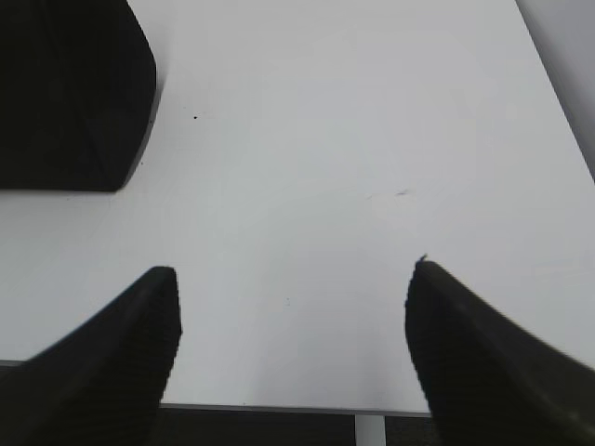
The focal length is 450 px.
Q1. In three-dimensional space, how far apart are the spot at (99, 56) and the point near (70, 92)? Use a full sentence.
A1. The estimated distance from the point near (70, 92) to the spot at (99, 56) is 0.044 m.

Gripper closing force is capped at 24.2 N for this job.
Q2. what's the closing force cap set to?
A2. 24.2 N

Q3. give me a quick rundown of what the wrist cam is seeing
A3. A mostly bare white surface with a few small specks and a faint smudge on it. A black object sits in the top left corner, and two dark gripper fingers poke in from the bottom corners. Past the near edge of the surface it's dark.

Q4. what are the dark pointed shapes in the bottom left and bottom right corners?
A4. They look like the gripper's own two fingers.

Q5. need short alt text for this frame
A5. Gripper over a nearly empty white tabletop

